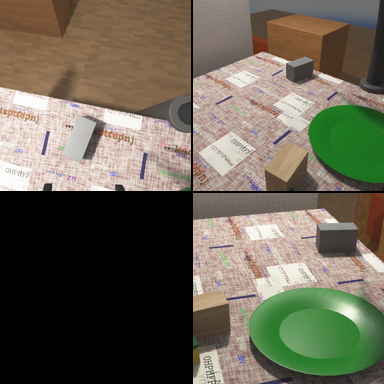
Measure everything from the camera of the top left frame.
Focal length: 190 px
Along the gripper's forward direction, how far do the fingertips have left to the block?
1: 2.6 inches
2: 5.1 inches
3: 9.9 inches
Answer:
3
